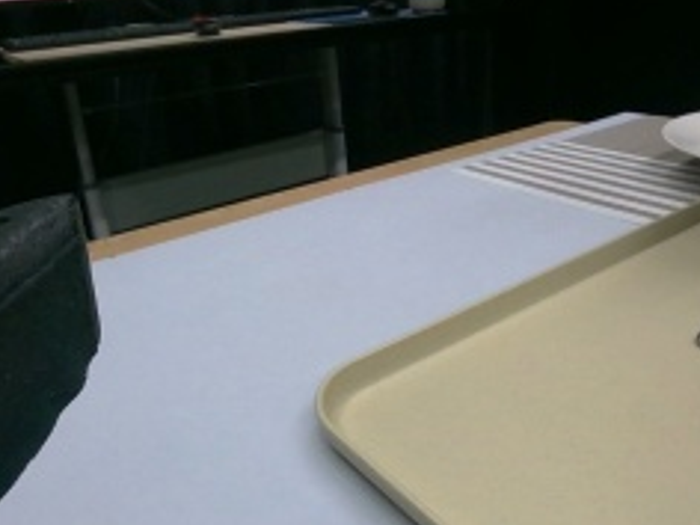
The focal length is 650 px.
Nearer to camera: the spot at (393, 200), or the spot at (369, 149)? The spot at (393, 200).
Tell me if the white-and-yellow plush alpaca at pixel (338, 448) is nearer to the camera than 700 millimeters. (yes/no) I can't see the white-and-yellow plush alpaca here.
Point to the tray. (407, 390)
